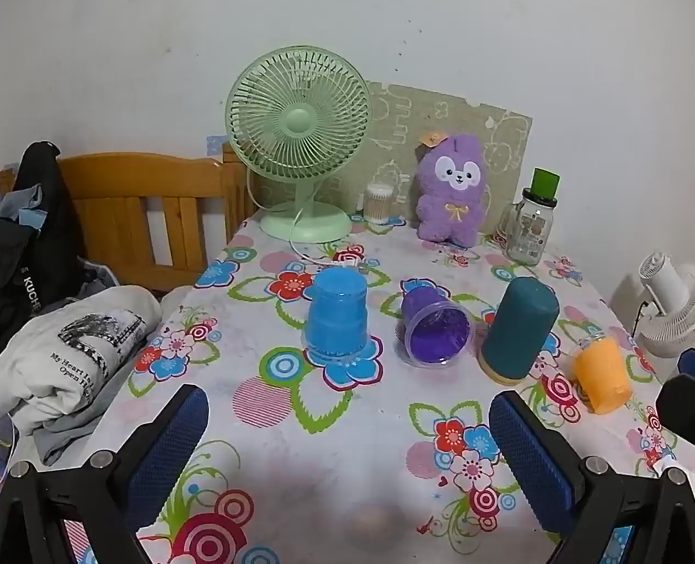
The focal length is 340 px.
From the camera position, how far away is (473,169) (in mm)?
598

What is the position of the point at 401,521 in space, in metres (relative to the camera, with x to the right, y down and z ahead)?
(0.041, 0.180, 0.208)

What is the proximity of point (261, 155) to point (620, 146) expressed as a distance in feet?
2.69

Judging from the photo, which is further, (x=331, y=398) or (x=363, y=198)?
(x=363, y=198)

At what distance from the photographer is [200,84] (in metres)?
0.59

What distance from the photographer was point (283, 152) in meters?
0.46

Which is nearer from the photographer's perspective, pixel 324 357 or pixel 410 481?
pixel 410 481

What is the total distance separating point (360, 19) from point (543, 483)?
2.372 feet

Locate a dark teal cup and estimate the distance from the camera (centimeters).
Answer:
[520,328], 30.3 centimeters

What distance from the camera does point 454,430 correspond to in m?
0.28

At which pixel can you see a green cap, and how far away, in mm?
(544, 183), 531 mm

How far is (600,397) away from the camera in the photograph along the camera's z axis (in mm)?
282

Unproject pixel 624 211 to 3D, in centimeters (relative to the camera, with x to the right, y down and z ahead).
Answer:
(73.3, -19.2, 66.3)

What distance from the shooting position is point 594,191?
651mm

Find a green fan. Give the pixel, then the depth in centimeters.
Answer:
(300, 143), 45.7 centimeters

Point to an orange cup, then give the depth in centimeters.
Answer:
(601, 375), 29.0 centimeters

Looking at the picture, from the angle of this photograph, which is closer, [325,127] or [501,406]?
[501,406]

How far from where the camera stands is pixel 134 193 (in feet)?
2.23

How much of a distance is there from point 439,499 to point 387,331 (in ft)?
0.70

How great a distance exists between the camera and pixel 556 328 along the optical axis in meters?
0.44

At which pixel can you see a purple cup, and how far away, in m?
[434, 328], 0.399 m

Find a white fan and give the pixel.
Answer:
(680, 311)

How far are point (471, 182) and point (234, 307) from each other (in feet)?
1.56
